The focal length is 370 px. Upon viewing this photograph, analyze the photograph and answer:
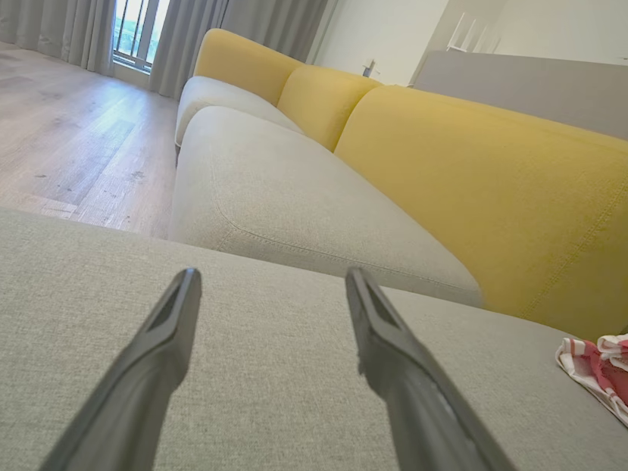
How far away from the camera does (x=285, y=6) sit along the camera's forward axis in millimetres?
3247

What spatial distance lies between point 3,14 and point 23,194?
285.4 centimetres

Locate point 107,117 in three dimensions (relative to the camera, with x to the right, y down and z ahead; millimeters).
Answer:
(-1136, -656, 1943)

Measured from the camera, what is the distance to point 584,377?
1.314 feet

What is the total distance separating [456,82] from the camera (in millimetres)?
1566

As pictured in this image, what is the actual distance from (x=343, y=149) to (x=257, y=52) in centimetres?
139.6

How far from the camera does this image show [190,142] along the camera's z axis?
41.57 inches

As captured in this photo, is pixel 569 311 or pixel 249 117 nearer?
pixel 569 311

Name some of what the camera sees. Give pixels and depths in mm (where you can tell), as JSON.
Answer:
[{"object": "grey panel", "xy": [619, 106], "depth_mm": 992}, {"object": "grey sofa", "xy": [277, 212], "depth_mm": 588}, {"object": "bright window", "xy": [142, 7]}, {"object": "yellow backrest", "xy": [506, 188], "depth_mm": 830}]

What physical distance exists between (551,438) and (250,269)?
0.901ft

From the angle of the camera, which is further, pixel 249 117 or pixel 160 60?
pixel 160 60

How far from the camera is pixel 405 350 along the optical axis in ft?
0.256

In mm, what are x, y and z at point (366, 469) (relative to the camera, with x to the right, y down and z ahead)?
(27, 120, 187)

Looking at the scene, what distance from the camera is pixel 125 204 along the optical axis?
3.752ft

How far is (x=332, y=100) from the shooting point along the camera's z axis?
5.775 feet

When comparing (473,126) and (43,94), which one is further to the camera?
(43,94)

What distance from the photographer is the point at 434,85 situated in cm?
168.7

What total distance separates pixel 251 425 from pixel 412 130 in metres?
1.147
